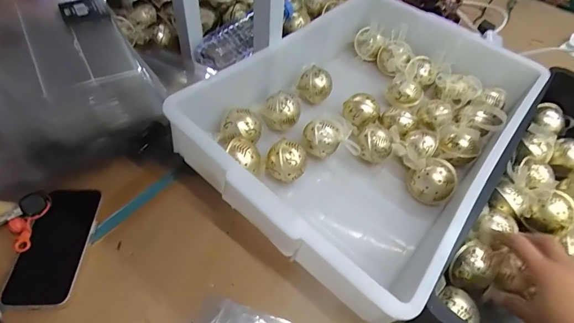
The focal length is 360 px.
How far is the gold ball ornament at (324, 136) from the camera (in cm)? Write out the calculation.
Opposite edges: (321, 118), (321, 159)
Actual size ≈ 5.9 cm
Size in pixels = 159 − 118 = 41 px
Depth = focal length × actual size ÷ size in pixels = 360 × 5.9 ÷ 41 = 51.8 cm
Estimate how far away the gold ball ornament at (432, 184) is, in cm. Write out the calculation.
Opposite edges: (406, 181), (457, 181)
Actual size ≈ 7.1 cm
Size in pixels = 457 − 406 = 51 px
Depth = focal length × actual size ÷ size in pixels = 360 × 7.1 ÷ 51 = 50.1 cm
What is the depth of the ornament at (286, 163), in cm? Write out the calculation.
Opposite edges: (293, 141), (278, 180)
Actual size ≈ 5.5 cm
Size in pixels = √((293 − 278)² + (180 − 141)²) = 42 px
Depth = focal length × actual size ÷ size in pixels = 360 × 5.5 ÷ 42 = 47.1 cm
